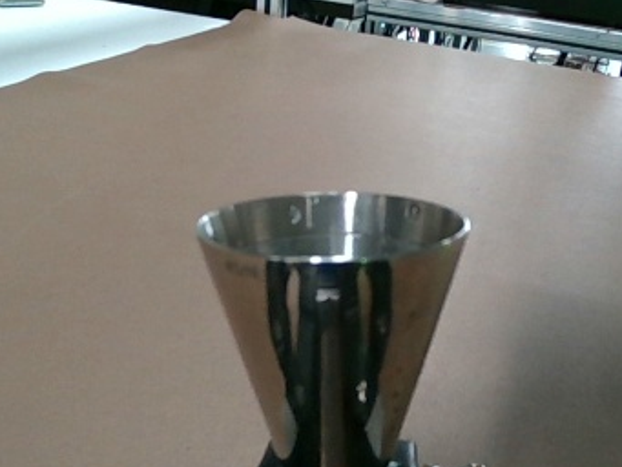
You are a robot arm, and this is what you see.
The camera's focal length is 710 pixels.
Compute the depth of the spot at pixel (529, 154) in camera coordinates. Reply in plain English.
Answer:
It's 65.3 cm away.
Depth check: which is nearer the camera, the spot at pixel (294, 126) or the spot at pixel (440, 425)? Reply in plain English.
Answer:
Pretty sure it's the spot at pixel (440, 425).
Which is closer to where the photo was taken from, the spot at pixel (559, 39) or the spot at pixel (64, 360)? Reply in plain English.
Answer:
The spot at pixel (64, 360) is closer.
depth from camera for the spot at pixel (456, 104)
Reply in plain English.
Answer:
Around 79.3 cm.
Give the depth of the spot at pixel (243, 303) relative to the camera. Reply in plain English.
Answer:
Maybe 11.1 cm.
